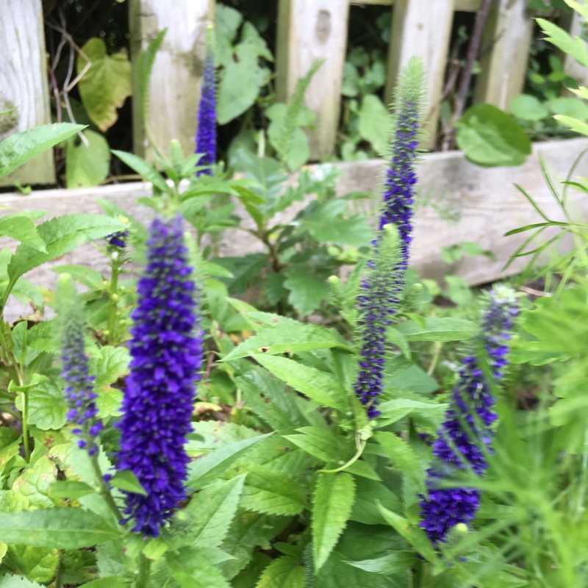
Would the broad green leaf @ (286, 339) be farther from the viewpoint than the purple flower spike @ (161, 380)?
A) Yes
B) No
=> A
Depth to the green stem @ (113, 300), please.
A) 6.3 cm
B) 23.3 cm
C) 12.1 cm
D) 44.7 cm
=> D
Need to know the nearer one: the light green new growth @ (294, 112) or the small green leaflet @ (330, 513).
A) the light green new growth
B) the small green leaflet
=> B
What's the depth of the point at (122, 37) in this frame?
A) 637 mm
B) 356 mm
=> A
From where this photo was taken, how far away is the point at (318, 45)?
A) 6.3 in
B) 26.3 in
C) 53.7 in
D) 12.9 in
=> B
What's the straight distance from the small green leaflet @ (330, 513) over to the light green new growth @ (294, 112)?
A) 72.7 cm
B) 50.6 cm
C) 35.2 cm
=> C
